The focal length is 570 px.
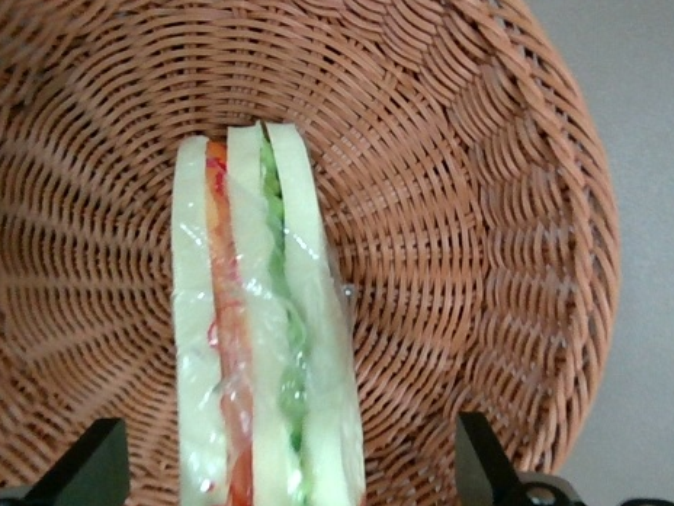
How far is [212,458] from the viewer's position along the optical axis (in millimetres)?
151

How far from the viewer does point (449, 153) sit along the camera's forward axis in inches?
8.96

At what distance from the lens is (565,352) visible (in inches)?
7.78

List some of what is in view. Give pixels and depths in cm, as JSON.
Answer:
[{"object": "basket", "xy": [487, 159], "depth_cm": 22.0}]

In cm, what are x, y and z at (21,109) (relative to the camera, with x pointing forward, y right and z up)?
(23.9, -13.0, 5.9)

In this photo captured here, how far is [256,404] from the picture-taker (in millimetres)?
156

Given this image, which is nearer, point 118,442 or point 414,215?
point 118,442

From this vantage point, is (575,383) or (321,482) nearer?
(321,482)

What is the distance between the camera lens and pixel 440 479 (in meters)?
0.235

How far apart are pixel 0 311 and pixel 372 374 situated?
0.546 feet

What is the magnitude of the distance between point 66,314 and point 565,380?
0.683 ft

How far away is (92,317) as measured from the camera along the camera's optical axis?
0.831 feet

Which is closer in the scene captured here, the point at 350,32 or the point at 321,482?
the point at 321,482

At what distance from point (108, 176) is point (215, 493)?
14.6 centimetres

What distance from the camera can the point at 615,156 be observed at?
235 millimetres

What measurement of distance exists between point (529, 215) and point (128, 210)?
16.3cm

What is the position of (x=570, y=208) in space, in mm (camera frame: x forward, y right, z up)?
(188, 80, 15)

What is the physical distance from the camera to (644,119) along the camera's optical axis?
0.232m
